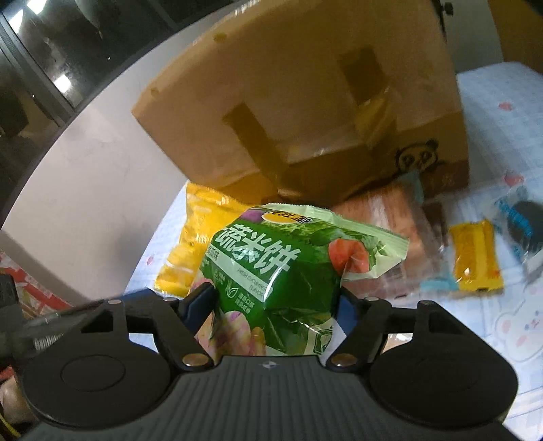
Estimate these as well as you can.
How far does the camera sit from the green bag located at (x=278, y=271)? 10.0 cm
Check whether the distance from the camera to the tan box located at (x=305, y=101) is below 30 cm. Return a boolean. true
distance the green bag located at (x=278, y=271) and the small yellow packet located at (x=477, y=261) 16.0 cm
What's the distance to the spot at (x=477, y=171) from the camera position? 19.4 cm
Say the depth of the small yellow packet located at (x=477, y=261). 14.3 cm
